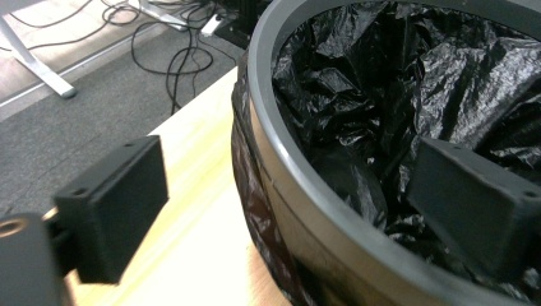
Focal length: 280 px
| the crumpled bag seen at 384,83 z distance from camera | 10.2 in |
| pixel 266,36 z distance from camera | 6.3 in |
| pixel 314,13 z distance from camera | 8.4 in |
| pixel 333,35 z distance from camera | 9.1 in |
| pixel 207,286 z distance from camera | 13.2 in |
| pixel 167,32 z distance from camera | 68.3 in |
